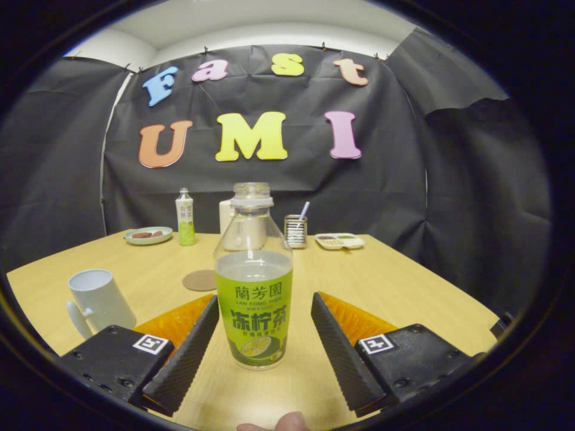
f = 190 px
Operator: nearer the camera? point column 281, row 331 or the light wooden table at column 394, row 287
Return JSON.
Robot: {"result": "point column 281, row 331"}
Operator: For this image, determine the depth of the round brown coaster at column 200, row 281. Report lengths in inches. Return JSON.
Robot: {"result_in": 13.1}
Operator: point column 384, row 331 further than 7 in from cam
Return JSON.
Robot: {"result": false}
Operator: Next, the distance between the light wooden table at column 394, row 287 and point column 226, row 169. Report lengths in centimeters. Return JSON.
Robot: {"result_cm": 79.4}
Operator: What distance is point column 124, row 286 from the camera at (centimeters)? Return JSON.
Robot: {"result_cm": 25.4}
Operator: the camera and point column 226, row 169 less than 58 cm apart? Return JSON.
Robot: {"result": false}
